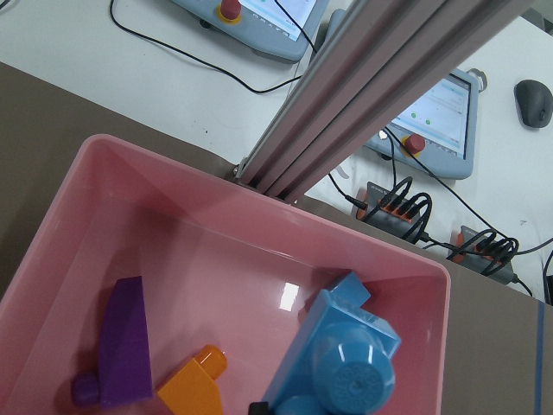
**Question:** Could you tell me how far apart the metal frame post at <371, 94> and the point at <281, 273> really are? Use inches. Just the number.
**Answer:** 8.7

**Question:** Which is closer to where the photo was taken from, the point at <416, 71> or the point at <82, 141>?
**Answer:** point at <416, 71>

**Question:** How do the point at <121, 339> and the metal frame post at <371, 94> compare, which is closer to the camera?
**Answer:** metal frame post at <371, 94>

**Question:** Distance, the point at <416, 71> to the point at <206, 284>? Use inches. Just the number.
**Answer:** 10.2

